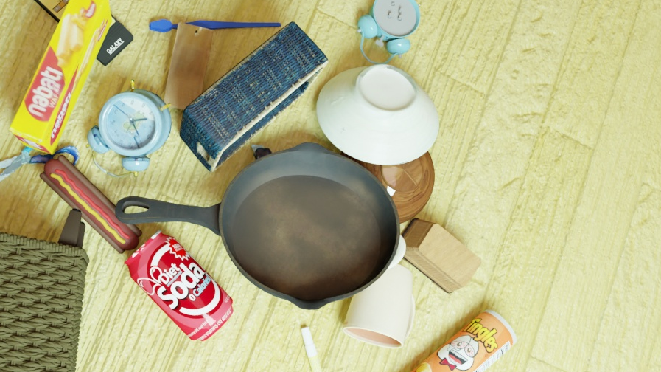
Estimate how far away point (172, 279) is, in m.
0.834
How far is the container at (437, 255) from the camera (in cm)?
96.7
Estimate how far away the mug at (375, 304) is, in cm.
93.7
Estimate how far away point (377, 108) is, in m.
0.904
